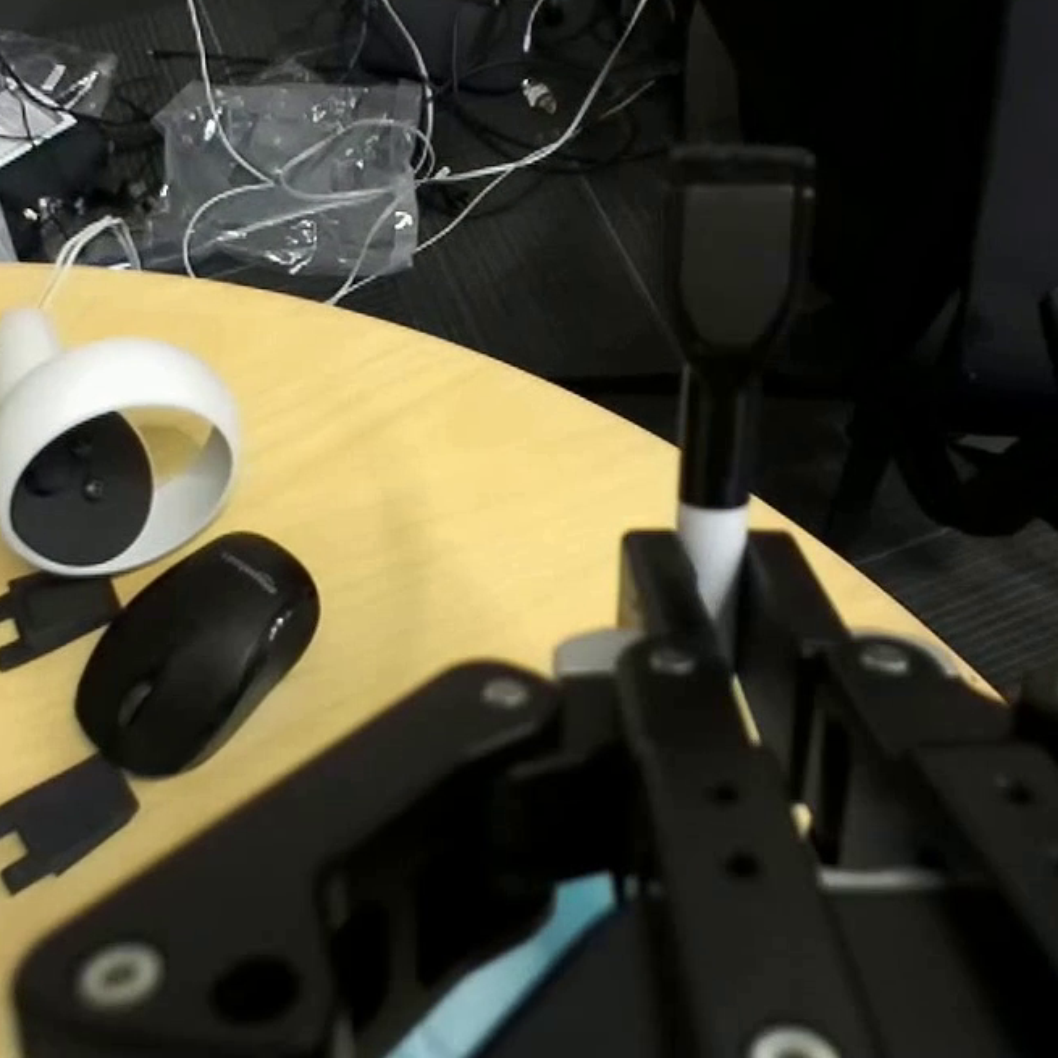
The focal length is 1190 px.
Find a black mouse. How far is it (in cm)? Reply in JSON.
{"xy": [196, 654], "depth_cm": 41.2}
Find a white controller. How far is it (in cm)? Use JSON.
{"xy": [109, 459], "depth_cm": 45.5}
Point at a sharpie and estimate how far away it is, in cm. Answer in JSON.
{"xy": [719, 435], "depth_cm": 16.3}
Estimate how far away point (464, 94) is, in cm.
158.2
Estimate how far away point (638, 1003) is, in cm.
8.3
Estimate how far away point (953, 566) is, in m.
1.24
